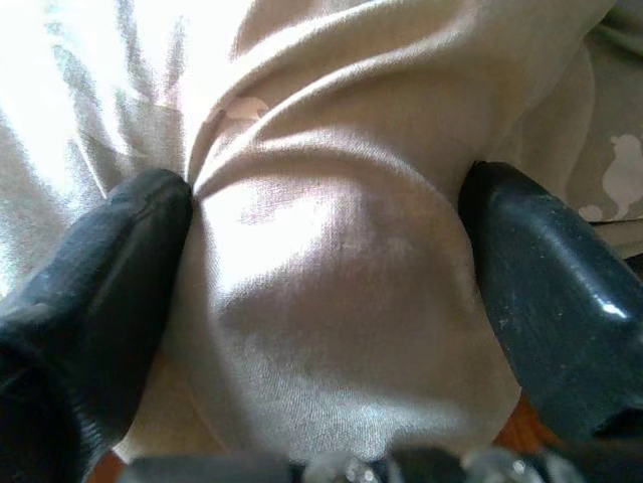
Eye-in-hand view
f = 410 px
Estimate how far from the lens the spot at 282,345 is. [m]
About 0.076 m.
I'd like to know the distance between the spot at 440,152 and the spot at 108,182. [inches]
About 2.9 in.
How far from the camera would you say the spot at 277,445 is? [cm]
About 8.0 cm.
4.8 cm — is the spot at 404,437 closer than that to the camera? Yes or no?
No.
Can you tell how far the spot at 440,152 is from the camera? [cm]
About 8.2 cm.
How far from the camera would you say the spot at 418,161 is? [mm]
About 79 mm.
